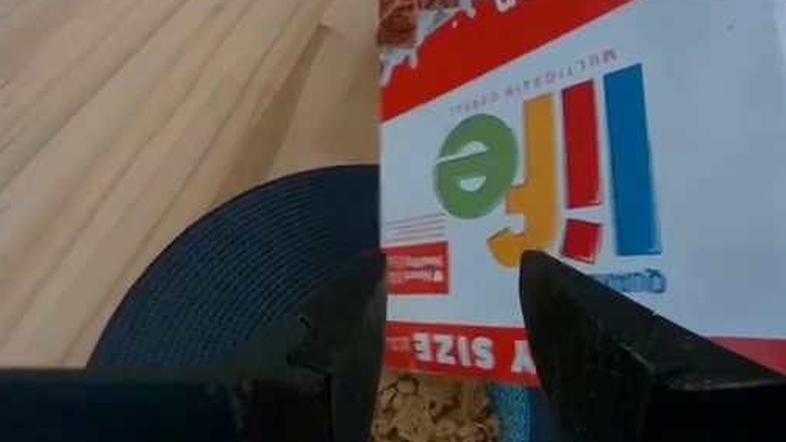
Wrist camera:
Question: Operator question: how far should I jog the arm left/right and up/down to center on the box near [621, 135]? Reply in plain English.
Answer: Move the gripper 65 millimetres right and 11 millimetres up.

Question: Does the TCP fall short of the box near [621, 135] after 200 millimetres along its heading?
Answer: no

